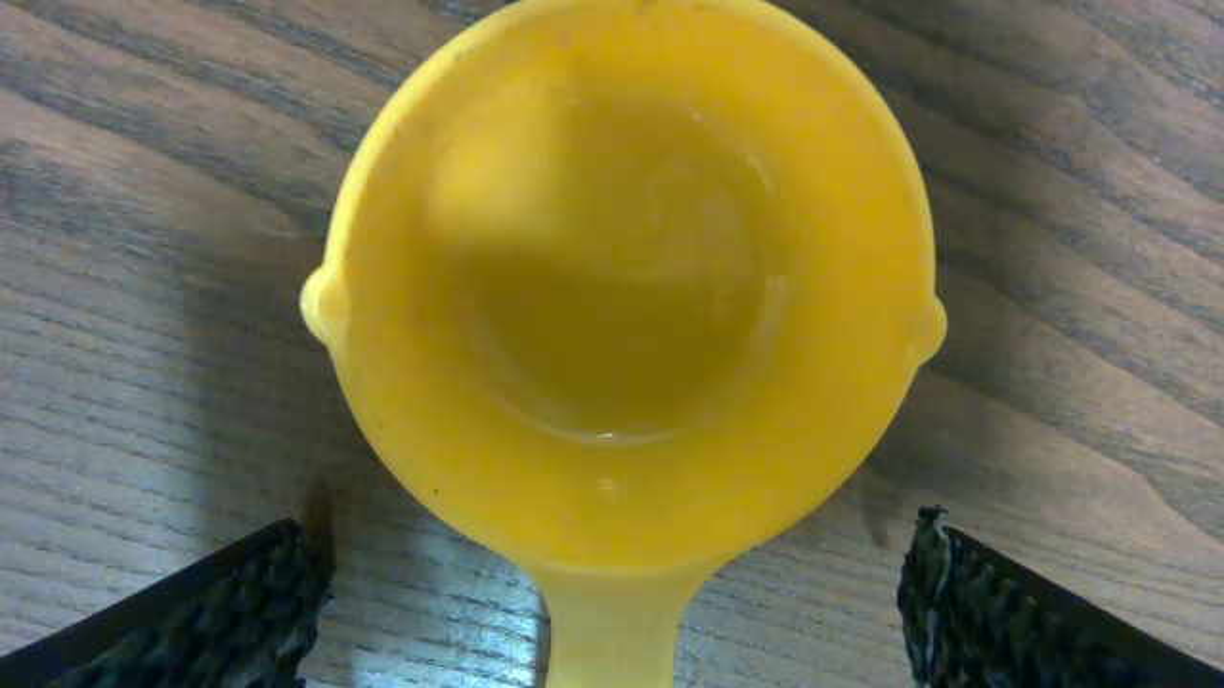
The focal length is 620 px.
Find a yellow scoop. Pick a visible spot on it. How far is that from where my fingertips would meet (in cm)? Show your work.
Where the fingertips would meet: pixel (611, 564), depth ~ 9.5 cm
Yellow scoop: pixel (622, 287), depth ~ 9.4 cm
Ahead = object depth - fingertip depth = 9.4 - 9.5 = -0.1 cm
Right of the fingertips ~ 0.2 cm
Down from the fingertips ~ -4.2 cm
Distance = sqrt(ahead**2 + right**2 + down**2) = sqrt((-0.1)**2 + 0.2**2 + (-4.2)**2) = 4.2 cm
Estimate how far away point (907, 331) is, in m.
0.077
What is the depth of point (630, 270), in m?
0.093
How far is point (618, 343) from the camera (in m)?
0.095
